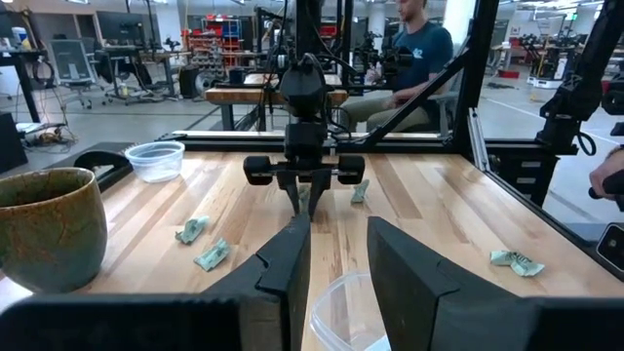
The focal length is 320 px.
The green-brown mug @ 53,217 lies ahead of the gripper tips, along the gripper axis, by 15.8 cm.
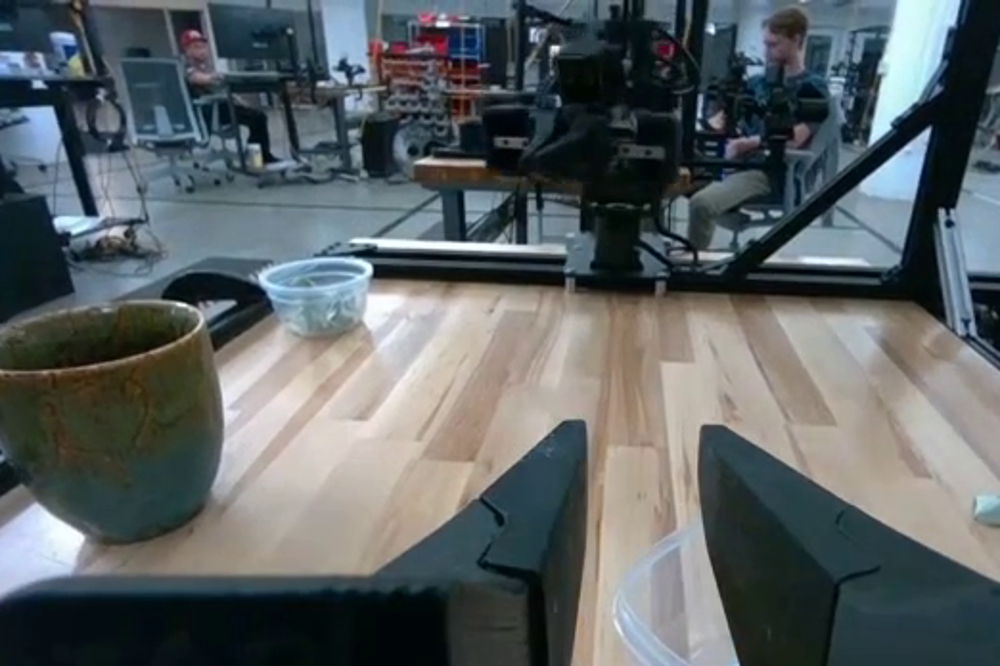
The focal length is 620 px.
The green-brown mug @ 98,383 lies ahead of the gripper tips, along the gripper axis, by 16.3 cm.
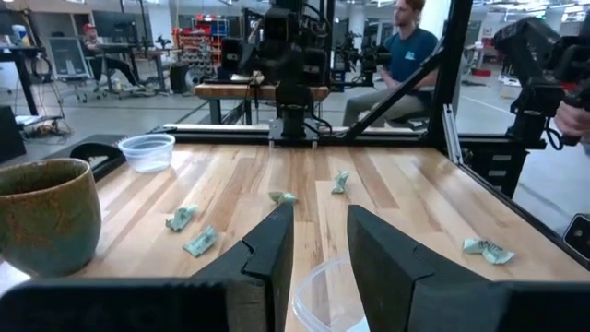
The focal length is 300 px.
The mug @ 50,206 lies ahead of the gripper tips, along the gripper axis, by 15.8 cm.
